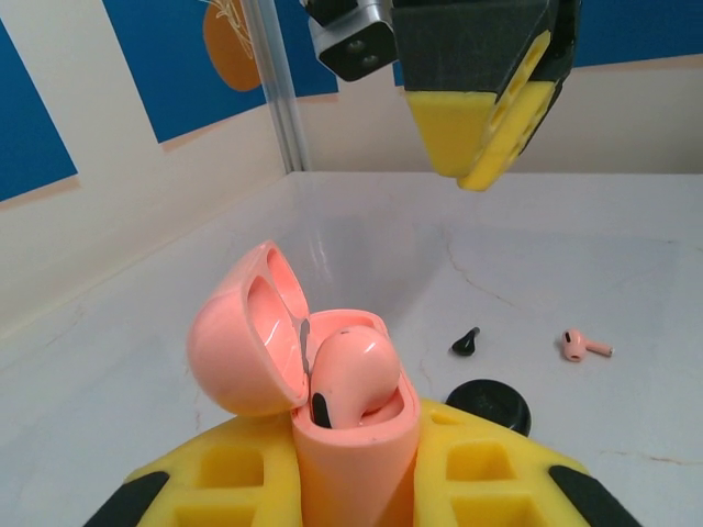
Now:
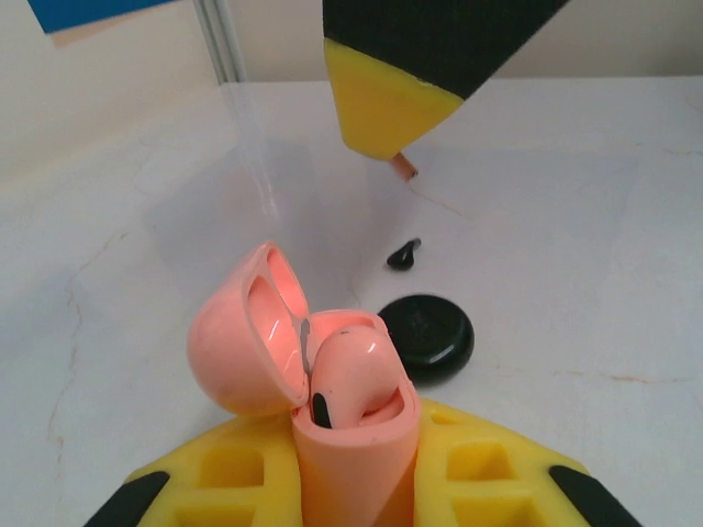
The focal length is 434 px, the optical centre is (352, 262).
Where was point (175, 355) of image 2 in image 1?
hidden
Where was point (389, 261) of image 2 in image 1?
[454, 348]
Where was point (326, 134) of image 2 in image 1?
[388, 225]
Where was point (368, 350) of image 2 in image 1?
moved
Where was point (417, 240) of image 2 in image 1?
[477, 329]
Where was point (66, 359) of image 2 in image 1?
[193, 422]
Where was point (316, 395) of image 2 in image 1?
on the gripper
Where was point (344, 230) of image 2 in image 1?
[412, 317]
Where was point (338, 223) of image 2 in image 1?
[407, 311]
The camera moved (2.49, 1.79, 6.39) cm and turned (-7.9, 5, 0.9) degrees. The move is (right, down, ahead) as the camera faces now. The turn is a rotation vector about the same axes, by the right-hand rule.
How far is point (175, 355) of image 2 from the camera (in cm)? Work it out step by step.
Match in image 1: hidden, so can't triangulate
Estimated depth: about 23.6 cm
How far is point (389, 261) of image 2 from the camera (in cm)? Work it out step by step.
Match in image 1: (454, 348)
Lens distortion: small
Without the rotation = (454, 348) rotated by (7.9, -5, -0.9) degrees = (414, 285)
Shift in x = 414 - 389 = 25 px
Pixels from centre = 414 - 352 = 62 px
Depth = (focal length * move right - pixels from centre * move ahead) / shift = (434 * 2.49 - 62 * 6.39) / 25 = (1080.66 - 396.18) / 25 = 684.48 / 25 = 27.4 cm
